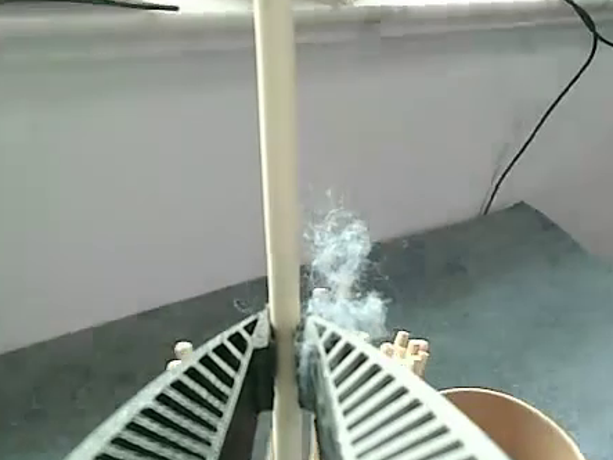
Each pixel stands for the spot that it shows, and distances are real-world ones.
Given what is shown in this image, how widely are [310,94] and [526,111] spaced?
294 millimetres

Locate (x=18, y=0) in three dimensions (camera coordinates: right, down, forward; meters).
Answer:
(-0.172, -0.137, 0.377)

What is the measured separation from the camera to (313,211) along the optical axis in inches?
23.31

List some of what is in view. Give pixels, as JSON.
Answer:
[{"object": "wooden chopstick", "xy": [273, 107]}]

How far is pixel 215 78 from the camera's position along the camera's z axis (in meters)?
0.466

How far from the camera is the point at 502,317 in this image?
589 millimetres

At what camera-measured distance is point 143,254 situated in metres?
0.513

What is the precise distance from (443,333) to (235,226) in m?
0.209

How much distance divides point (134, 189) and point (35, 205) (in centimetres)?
7.1

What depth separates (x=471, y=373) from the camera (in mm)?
524

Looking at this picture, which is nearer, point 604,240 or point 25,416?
point 25,416

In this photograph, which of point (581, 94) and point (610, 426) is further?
point (581, 94)

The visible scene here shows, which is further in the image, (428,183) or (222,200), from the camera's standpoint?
(428,183)

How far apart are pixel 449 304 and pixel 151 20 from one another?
0.369 meters

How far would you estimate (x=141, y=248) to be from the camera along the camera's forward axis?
0.509m

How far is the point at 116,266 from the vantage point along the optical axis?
0.506 m

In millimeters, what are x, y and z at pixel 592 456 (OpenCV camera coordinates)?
(215, 170, 468)

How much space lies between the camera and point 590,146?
0.795 metres
